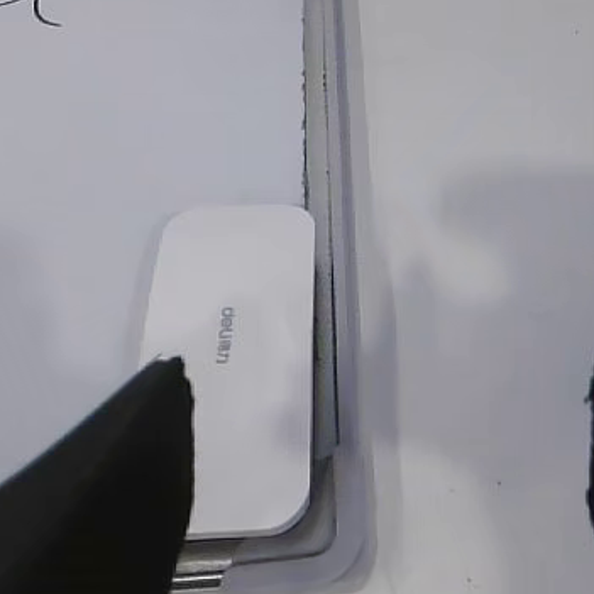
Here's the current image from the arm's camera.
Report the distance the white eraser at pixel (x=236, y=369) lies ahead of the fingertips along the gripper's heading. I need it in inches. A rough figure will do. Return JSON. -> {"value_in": 6}
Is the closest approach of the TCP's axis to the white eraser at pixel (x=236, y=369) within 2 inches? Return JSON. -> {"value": false}
